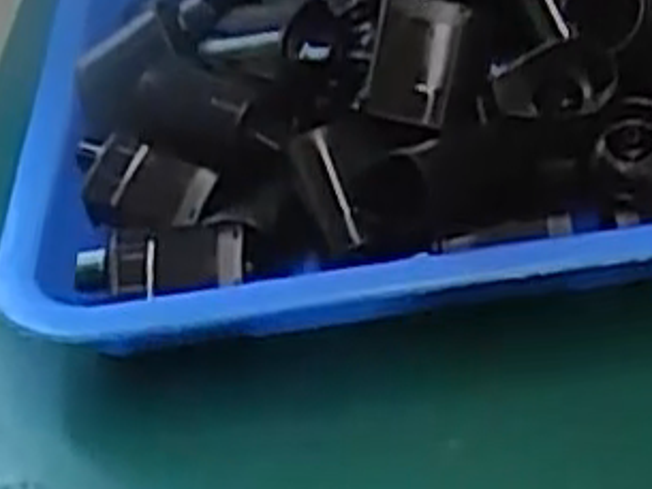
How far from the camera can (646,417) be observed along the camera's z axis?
14.29 inches

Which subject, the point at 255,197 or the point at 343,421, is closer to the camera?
the point at 343,421

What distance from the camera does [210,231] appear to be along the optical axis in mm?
411

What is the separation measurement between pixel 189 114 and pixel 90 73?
2.46 inches

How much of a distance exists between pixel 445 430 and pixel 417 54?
129 millimetres

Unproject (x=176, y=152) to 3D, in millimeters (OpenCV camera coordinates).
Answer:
(-50, -31, 446)

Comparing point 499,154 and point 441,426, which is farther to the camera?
point 499,154

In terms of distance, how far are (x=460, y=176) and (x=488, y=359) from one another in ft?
0.19

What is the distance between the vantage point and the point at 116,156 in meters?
0.45

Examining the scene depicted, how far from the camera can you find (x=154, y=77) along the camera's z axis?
1.507 ft

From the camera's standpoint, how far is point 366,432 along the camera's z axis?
0.37 metres

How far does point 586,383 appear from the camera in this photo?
37.9 cm

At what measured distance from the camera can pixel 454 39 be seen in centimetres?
41.9

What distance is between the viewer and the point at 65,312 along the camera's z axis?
38.6cm

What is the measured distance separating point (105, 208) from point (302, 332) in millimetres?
86

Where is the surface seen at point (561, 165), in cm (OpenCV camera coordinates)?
(7.6, -2.6, 41.2)

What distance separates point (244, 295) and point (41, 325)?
60 millimetres

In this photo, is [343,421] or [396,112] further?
[396,112]

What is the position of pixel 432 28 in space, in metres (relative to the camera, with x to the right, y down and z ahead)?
(0.034, -0.069, 0.417)

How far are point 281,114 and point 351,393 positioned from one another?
11.2 cm

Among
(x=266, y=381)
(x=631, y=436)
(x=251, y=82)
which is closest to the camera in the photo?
(x=631, y=436)

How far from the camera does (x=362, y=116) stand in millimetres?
428

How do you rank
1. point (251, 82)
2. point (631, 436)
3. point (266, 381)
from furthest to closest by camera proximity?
1. point (251, 82)
2. point (266, 381)
3. point (631, 436)
